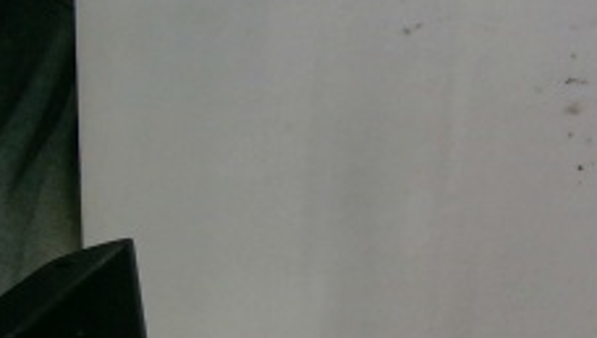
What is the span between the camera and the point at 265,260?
0.705 feet

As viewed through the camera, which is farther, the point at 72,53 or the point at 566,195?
the point at 72,53

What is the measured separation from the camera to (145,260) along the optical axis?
0.219m

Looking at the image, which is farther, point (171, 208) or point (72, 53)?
point (72, 53)

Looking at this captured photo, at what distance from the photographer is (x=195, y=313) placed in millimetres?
217

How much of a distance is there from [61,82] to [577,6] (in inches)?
10.81

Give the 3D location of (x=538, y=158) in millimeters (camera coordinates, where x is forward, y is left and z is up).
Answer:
(207, -90, 4)

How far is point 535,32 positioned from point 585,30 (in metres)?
0.019

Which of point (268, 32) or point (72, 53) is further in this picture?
point (72, 53)

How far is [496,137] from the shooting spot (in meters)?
0.209

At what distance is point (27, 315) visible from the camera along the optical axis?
0.231 feet

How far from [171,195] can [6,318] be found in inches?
5.83

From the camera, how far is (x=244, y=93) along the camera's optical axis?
21.7 cm

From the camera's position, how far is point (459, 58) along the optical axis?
210 mm

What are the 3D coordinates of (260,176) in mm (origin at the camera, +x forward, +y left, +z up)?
(216, 13, -3)

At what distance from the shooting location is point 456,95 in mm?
210

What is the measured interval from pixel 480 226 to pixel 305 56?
9.1 centimetres

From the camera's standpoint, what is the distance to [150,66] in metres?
0.220

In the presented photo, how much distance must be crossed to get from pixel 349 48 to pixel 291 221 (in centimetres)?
6.7

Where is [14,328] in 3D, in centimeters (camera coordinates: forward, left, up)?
(6.8, 3.2, -1.8)

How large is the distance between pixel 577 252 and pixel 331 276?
0.095 metres
